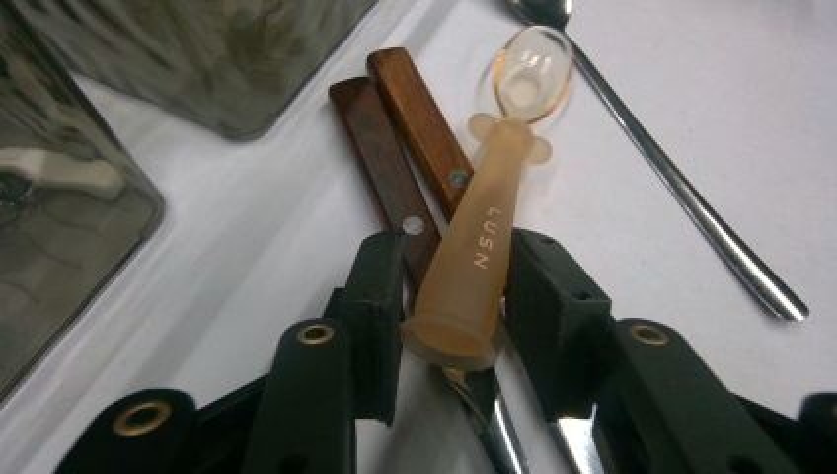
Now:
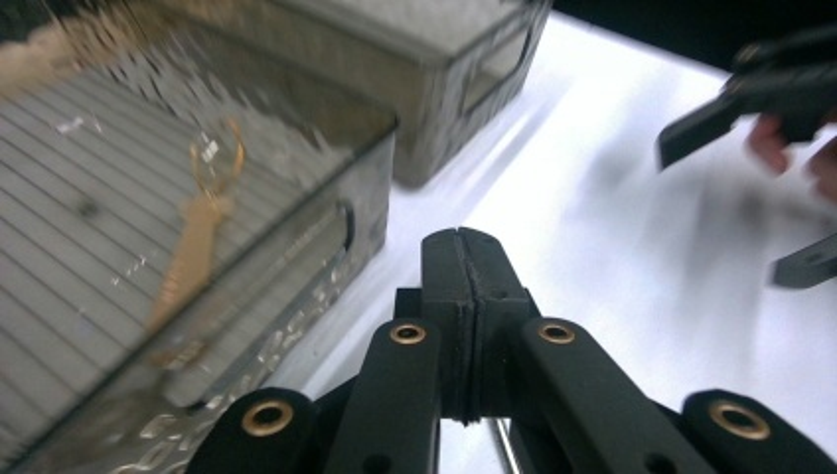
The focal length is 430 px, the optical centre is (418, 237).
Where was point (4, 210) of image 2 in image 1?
out of view
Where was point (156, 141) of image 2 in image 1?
out of view
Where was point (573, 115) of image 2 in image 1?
out of view
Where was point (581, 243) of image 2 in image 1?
out of view
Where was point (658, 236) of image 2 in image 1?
out of view
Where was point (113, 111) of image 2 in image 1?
out of view
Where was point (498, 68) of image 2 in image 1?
out of view
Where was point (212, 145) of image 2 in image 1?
out of view
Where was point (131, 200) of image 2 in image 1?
out of view
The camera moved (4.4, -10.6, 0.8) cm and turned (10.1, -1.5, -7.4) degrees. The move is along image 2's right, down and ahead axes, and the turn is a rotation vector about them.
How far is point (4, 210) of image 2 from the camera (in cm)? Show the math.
In image 1: out of view, so can't triangulate
Depth by eye ≈ 20.4 cm
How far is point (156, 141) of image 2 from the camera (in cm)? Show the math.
In image 1: out of view, so can't triangulate
Depth by eye ≈ 24.4 cm
